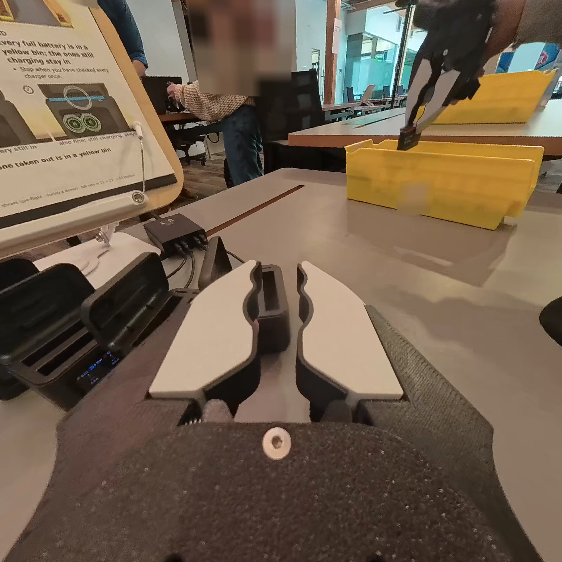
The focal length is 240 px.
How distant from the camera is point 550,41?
32.2cm

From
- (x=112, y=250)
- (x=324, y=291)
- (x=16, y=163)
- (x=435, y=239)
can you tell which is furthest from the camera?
(x=112, y=250)

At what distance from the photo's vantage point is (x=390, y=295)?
0.269 meters

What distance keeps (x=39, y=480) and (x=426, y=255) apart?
432 millimetres

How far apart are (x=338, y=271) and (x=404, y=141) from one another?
11.60 inches

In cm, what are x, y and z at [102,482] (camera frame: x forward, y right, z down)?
(4.3, -3.3, 3.7)

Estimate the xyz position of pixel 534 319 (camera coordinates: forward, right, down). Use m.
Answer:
(0.229, 0.246, 0.038)

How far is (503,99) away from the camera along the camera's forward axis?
59.0 cm

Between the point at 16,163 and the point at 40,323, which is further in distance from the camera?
the point at 16,163

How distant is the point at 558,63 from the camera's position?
822mm

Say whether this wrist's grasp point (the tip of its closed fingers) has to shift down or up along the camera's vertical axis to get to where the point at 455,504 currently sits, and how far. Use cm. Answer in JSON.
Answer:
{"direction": "down", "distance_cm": 4.9}

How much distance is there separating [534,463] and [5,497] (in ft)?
1.067

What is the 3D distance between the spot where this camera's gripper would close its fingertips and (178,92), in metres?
1.738

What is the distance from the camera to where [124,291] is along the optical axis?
182 millimetres

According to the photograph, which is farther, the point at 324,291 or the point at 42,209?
the point at 42,209

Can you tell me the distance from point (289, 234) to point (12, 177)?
1.049 feet

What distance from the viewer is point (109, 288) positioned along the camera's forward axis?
0.516 feet

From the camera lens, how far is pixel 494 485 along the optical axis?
0.047m

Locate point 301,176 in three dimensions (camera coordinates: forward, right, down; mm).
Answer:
(690, 60, -305)

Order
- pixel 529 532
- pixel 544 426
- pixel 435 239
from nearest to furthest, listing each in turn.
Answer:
pixel 529 532 < pixel 544 426 < pixel 435 239

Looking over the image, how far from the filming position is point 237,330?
8.1 centimetres

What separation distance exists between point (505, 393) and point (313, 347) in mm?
197

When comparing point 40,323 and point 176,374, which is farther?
point 40,323

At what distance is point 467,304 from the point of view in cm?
25.1

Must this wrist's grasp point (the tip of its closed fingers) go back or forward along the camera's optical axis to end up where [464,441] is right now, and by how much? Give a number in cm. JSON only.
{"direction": "back", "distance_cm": 9.0}

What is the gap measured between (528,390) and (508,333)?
58 mm

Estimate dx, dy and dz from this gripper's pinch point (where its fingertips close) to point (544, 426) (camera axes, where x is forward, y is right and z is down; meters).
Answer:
(0.015, 0.178, 0.107)
